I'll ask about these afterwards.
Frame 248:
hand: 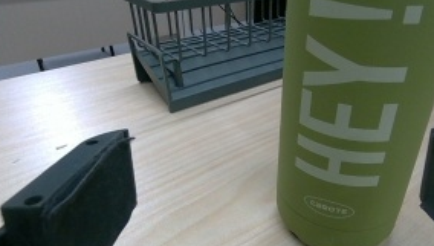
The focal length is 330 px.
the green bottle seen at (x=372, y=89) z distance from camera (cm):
11.9
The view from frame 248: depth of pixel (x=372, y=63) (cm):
11.4
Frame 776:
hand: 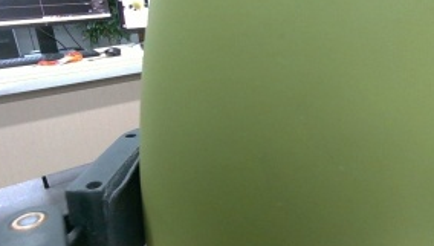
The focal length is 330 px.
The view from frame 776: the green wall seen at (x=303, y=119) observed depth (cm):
5.0
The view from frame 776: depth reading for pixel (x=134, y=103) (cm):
149.0
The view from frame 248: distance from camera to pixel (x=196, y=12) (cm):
173.8
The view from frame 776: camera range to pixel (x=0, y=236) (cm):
6.4
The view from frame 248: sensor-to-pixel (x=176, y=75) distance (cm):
33.4
